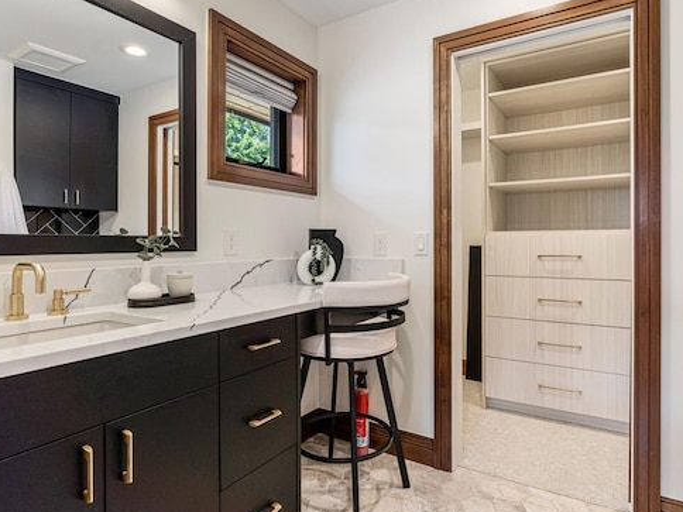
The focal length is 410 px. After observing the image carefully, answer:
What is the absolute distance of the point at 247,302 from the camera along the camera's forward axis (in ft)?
5.09

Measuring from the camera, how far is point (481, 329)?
3001 mm

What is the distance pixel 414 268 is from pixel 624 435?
1.64 meters

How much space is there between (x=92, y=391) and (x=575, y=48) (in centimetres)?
286

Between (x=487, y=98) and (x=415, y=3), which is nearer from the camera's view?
(x=415, y=3)

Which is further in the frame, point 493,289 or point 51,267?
point 493,289

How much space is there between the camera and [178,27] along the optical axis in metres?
1.72

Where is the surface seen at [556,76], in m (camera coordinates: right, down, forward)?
(1.55, -1.29, 2.85)

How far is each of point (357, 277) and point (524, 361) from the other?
1.26 meters

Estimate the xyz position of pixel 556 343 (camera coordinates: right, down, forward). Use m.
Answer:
(1.34, 0.54, 2.51)

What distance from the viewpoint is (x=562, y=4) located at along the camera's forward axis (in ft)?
5.48

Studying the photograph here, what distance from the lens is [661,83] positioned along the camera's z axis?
1.49 m

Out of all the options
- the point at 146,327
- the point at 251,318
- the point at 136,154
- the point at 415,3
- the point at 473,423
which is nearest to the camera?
the point at 146,327

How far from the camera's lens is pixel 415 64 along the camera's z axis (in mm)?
2075

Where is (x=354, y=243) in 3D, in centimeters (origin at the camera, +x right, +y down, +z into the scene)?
(8, -7, 231)

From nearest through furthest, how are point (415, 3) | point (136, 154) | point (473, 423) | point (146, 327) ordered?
point (146, 327) → point (136, 154) → point (415, 3) → point (473, 423)

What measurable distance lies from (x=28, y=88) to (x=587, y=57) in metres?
2.87

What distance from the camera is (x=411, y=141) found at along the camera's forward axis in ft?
6.87

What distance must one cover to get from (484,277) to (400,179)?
1.04 m

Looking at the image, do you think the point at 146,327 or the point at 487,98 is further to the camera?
the point at 487,98

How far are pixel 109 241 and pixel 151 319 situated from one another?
408 millimetres

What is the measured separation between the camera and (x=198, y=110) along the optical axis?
182 cm

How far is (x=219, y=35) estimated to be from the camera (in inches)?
74.0
